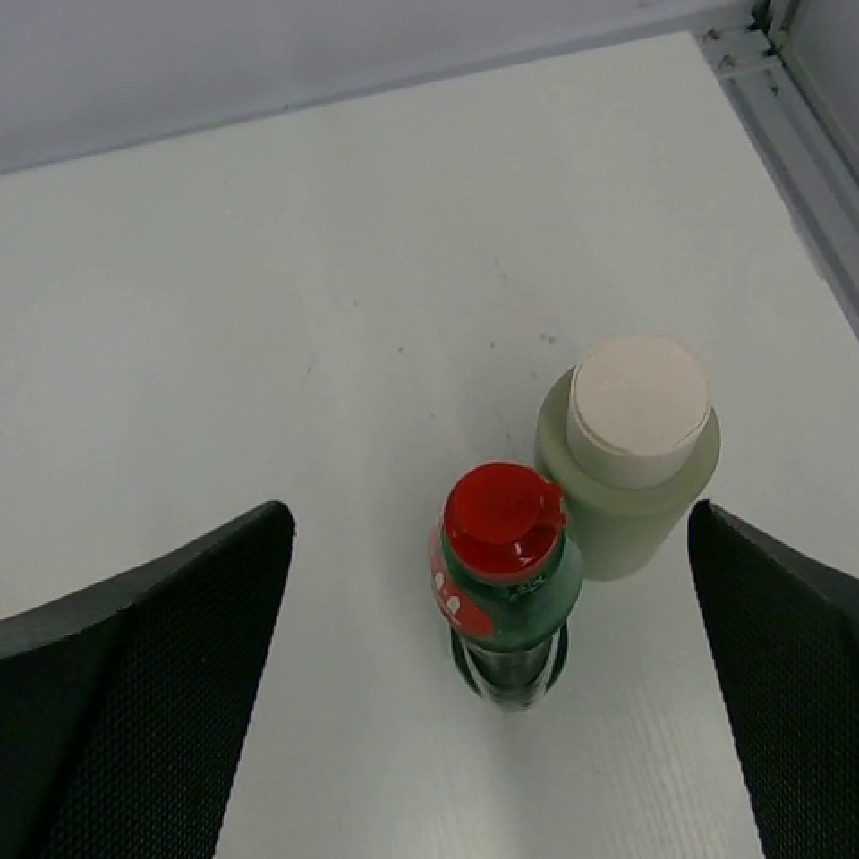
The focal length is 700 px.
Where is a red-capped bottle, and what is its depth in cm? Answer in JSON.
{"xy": [507, 568], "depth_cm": 17.2}
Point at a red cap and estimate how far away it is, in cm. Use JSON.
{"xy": [501, 509], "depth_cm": 17.1}
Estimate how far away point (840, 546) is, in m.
0.351
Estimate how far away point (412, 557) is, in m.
0.358
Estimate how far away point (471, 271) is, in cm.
42.1
